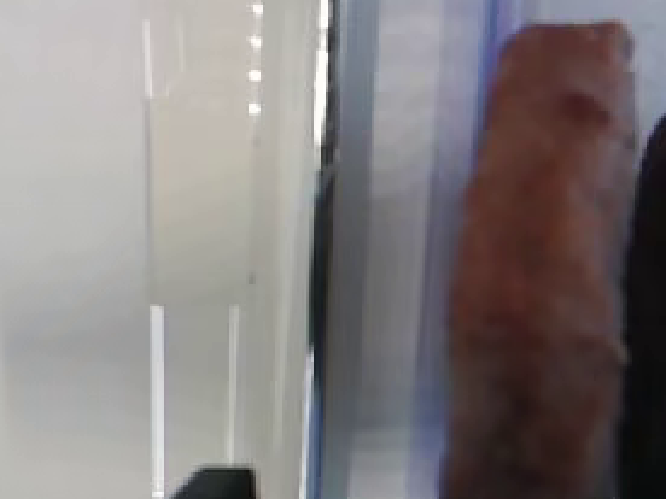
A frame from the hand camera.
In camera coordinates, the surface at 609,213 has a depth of 0.108 m.
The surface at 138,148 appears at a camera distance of 0.180 m.
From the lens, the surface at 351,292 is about 0.189 m away.
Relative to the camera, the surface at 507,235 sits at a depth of 0.106 m.
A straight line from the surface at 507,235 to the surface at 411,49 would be 0.080 m long.
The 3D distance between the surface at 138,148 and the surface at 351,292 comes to 0.039 m.
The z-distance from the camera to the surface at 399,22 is 0.180 m.
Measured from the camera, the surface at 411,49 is 0.181 m away.
